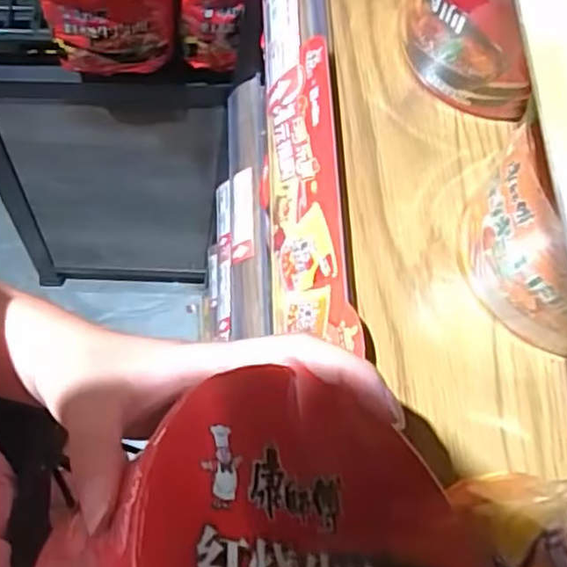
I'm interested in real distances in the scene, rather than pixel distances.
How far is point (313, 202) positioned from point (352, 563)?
0.197m

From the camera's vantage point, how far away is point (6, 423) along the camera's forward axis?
0.409 metres

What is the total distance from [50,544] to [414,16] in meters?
0.315

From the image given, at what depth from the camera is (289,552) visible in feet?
0.666

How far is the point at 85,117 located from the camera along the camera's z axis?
0.818 meters

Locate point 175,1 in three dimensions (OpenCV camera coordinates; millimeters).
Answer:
(-105, -273, 620)

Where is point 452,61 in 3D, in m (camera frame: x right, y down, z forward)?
(0.085, -0.117, 0.363)

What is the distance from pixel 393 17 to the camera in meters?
0.408

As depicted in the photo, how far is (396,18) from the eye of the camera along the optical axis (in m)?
0.406

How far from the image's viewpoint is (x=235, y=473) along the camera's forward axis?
20.2 centimetres

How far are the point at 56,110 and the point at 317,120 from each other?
53.5 centimetres

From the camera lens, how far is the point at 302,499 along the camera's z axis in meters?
0.215

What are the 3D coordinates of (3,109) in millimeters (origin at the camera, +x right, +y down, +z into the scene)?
(-356, -222, 789)

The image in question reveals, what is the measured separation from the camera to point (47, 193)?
1.009 m

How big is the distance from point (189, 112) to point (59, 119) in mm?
173

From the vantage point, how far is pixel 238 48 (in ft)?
2.277

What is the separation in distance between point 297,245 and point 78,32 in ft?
1.330
